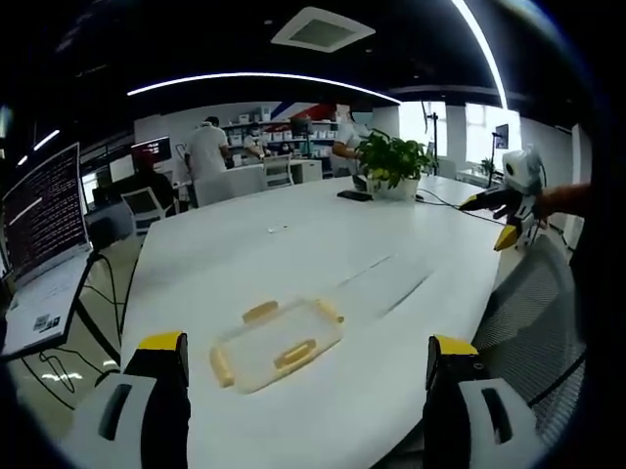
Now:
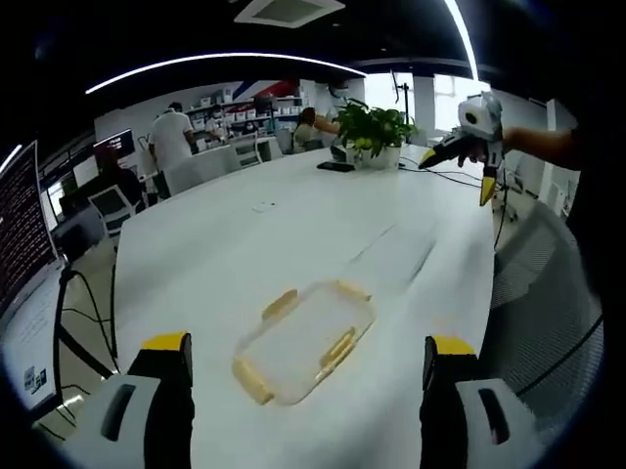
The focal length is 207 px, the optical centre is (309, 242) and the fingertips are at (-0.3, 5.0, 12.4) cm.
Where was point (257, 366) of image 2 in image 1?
[229, 356]
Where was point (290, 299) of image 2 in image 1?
[271, 309]
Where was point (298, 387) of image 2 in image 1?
[257, 380]
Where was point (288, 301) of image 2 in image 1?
[268, 310]
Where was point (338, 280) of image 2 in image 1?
[319, 300]
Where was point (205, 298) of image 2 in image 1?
[205, 298]
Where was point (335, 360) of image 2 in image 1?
[292, 364]
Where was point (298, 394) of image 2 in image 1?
[255, 385]
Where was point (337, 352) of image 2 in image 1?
[293, 358]
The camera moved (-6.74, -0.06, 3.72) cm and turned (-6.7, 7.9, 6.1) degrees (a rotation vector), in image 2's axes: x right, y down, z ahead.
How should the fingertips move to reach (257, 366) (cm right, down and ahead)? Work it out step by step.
In image 1: (229, 356)
Lens distortion: too large to triangulate
Depth ≈ 20.9 cm
Right of the camera ≈ -6.3 cm
Down from the camera ≈ 14.8 cm
From the fingertips = (right, down, depth) − fingertips = (-6.3, 14.8, 20.9) − (-0.3, 5.0, 12.4) = (-6.0, 9.8, 8.5) cm
Would closing now pinch that exact spot? no
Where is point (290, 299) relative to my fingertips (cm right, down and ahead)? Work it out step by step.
In image 1: (271, 309)
Lens distortion: small
Corrected for the turn = (271, 309) rotated by (6.7, -7.9, -6.1) degrees = (248, 290)
Disparity in x = 248 − 290 = -42 px
Pixels from centre = 248 − 309 = -61 px
Depth = (focal length × move right − pixels from centre × move ahead) / disparity = (207 × (-6.74) − (-61) × 3.72) / (-42) = (-1395.18 − (-226.92)) / (-42) = -1168.26 / (-42) = 27.8 cm
Right of the camera ≈ -2.6 cm
Down from the camera ≈ 7.9 cm
From the fingertips = (right, down, depth) − fingertips = (-2.6, 7.9, 27.8) − (-0.3, 5.0, 12.4) = (-2.3, 2.9, 15.4) cm
Would closing now pinch that exact spot? no
